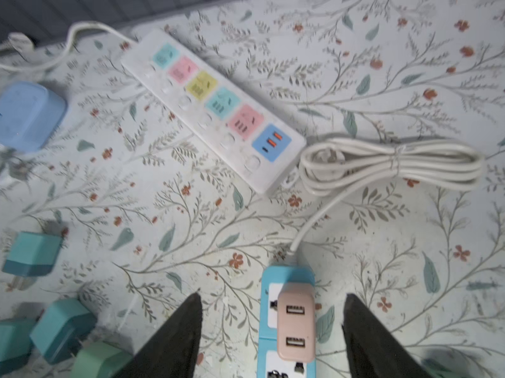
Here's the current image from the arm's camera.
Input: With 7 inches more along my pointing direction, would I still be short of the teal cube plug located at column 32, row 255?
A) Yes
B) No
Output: B
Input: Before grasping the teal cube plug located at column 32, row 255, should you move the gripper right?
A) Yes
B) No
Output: B
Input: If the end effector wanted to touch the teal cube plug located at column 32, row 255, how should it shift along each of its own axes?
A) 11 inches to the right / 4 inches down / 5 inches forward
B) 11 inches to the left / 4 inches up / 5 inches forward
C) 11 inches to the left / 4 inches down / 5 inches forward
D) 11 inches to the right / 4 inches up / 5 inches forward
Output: C
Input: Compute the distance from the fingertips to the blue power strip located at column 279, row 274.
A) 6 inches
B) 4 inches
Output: B
